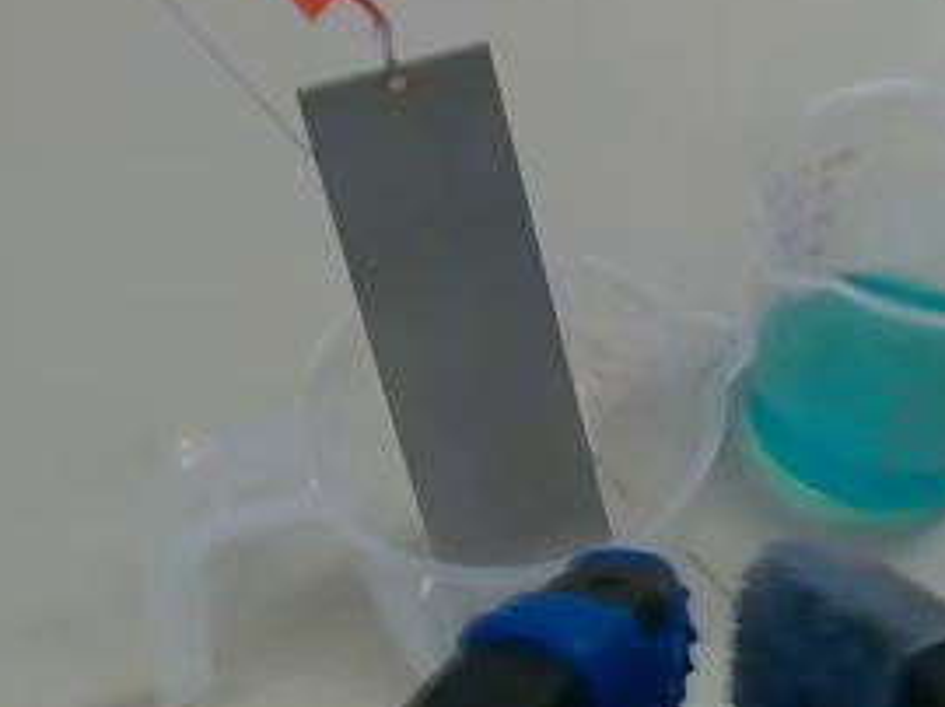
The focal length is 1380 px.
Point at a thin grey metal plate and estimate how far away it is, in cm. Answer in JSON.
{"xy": [414, 141], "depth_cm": 30.8}
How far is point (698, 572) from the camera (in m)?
0.369
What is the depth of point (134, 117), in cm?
46.7
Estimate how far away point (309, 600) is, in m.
0.365
